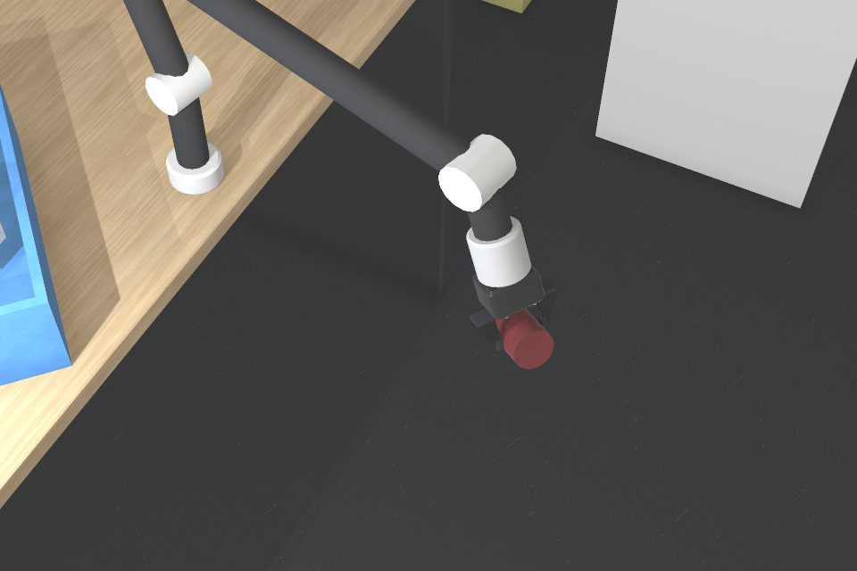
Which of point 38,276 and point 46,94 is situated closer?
point 38,276

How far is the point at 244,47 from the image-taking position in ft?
5.791

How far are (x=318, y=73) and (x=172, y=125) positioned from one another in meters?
0.327

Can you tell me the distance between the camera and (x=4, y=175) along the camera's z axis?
62.90 inches

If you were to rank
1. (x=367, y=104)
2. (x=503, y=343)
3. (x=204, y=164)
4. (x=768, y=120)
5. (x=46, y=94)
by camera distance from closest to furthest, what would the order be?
(x=367, y=104) < (x=503, y=343) < (x=204, y=164) < (x=46, y=94) < (x=768, y=120)

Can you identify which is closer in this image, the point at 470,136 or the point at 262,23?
the point at 262,23

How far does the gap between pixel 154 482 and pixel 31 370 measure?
0.949 m

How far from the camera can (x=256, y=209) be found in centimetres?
267.7

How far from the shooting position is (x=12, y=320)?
132.3cm

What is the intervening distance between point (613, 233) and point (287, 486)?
0.930 metres

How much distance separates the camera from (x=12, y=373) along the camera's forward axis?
138.7 cm

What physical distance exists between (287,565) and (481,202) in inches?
47.16

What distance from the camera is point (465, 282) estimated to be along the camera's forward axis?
2613mm

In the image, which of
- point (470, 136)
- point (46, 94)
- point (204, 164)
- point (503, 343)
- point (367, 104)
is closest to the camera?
point (367, 104)

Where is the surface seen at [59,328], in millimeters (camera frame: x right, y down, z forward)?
(-416, 49, 1378)

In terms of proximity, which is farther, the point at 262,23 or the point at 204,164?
the point at 204,164

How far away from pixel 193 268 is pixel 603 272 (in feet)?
4.226

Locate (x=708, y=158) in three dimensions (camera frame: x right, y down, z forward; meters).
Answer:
(0.635, -0.288, 2.775)

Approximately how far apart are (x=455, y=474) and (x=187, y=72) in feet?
3.650

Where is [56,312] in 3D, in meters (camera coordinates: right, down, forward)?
(-0.428, 0.031, 1.409)

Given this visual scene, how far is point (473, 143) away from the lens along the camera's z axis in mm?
1222

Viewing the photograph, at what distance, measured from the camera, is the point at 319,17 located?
1.809 meters

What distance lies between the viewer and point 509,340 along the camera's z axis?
1.328 m
